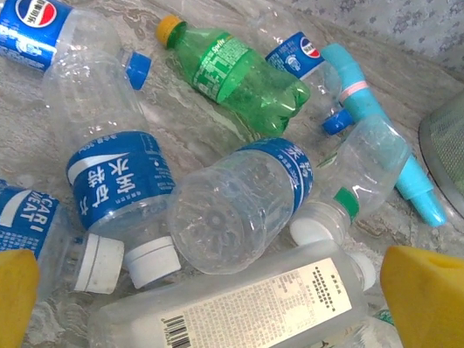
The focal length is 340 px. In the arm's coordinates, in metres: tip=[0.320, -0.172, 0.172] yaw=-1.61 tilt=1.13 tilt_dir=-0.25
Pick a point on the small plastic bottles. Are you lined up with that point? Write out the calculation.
Small plastic bottles: pixel (229, 212)
Spot straight below the gripper: (124, 320)
Gap right in the image ≈ 0.044 m
Gap up in the image ≈ 0.052 m
Image right, in the arm's axes = (cos(yaw), sin(yaw)) = (cos(-1.61), sin(-1.61)) = (-0.039, -0.999)
Image up, in the arm's axes = (-sin(yaw), cos(yaw)) = (0.999, -0.039)
Move = gap right × image right + gap up × image up = 0.044 × (-0.039, -0.999) + 0.052 × (0.999, -0.039) = (0.050, -0.046) m
New position = tip + move = (0.320, -0.172) + (0.050, -0.046) = (0.370, -0.218) m
Distance to move = √(0.050² + (-0.046)²) = 0.068 m
Lined up (within 0.02 m)? 0.068 ≥ 0.02, so no
